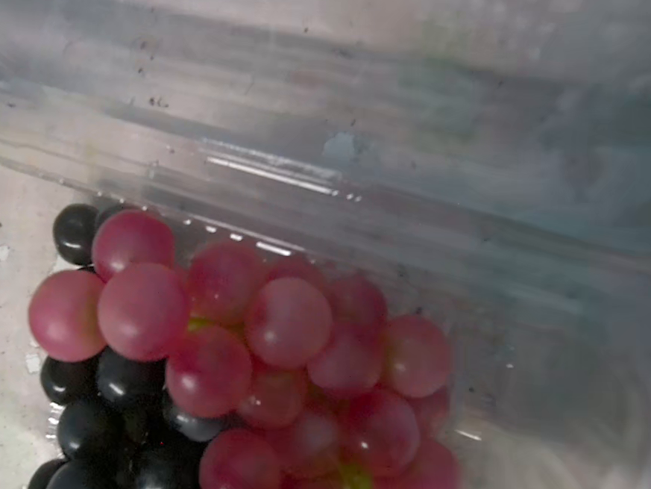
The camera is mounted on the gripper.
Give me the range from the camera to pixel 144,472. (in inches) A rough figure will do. I'd say 5 inches.
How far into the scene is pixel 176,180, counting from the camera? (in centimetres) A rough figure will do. Roughly 16 centimetres from the viewpoint.
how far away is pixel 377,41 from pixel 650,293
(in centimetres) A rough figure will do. Approximately 9 centimetres.
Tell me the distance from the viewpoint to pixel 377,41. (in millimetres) The camera is 149 millimetres from pixel 377,41.
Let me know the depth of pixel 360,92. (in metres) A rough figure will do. Around 0.15 metres.
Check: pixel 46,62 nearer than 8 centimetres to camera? no
